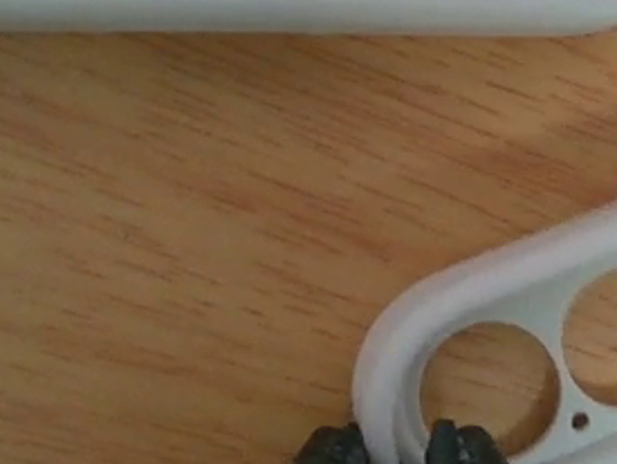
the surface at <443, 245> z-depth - 3.9 in
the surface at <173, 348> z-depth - 3.9 in
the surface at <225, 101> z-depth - 3.8 in
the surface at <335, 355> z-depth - 3.9 in
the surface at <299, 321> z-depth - 3.9 in
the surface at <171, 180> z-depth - 3.8 in
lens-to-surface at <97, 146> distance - 3.8 in
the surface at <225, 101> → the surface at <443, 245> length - 1.1 in
